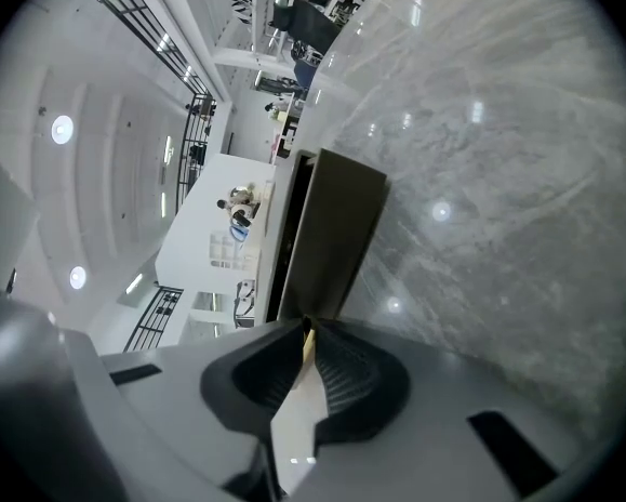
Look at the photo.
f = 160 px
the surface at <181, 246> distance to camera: 11.4 ft
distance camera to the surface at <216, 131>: 11.5 ft
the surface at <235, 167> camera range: 10.2 ft
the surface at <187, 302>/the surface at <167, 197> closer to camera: The surface at <187, 302>
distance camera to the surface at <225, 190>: 10.9 ft
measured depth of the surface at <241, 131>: 13.8 ft
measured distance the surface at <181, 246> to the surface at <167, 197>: 14.3 ft
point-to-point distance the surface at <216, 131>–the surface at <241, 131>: 3.1 ft
